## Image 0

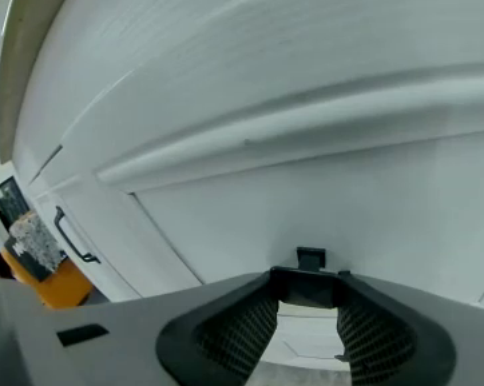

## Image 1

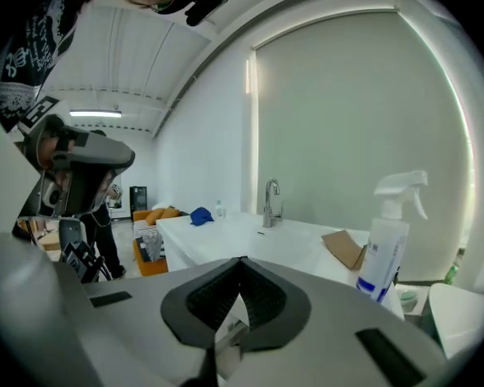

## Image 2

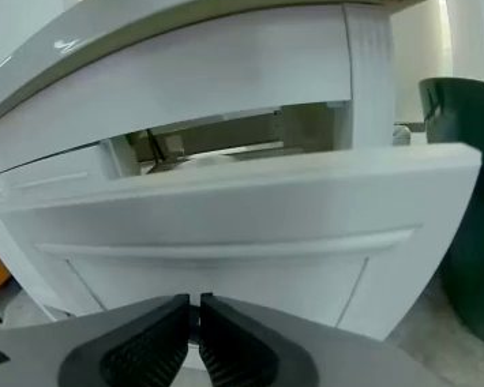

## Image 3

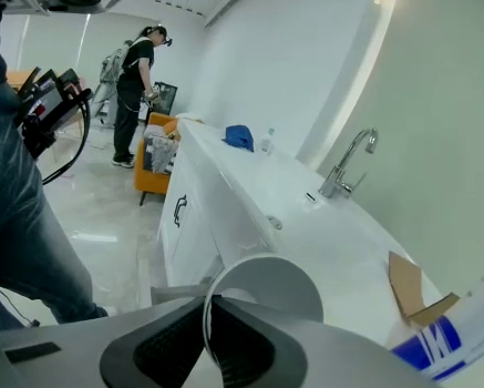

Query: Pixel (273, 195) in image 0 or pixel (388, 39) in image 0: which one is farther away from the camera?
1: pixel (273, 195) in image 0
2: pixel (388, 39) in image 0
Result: 1
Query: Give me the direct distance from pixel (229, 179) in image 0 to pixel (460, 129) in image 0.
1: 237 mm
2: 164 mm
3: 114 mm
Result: 3
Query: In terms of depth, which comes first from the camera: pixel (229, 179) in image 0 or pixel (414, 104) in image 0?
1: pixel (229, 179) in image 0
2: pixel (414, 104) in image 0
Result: 2
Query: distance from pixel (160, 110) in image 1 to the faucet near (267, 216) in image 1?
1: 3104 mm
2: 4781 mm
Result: 1
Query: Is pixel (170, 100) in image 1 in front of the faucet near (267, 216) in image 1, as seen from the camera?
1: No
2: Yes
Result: 1
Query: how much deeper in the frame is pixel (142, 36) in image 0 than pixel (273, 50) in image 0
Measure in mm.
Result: 21 mm.
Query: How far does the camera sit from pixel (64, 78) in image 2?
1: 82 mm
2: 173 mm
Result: 2
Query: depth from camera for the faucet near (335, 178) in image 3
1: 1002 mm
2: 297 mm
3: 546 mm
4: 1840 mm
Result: 3
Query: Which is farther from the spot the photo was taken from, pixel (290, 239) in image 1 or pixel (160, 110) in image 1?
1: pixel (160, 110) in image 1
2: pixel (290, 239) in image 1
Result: 1
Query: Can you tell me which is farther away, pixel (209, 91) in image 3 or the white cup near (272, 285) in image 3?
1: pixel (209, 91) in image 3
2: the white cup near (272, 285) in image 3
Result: 1
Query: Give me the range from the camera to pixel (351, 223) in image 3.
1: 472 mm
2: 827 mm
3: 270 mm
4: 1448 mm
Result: 1
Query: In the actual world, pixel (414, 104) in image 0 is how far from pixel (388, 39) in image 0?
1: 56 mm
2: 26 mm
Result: 2
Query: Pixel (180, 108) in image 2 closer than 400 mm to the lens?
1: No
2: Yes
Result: 2
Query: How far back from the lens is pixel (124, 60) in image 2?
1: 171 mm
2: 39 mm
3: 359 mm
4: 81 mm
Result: 1
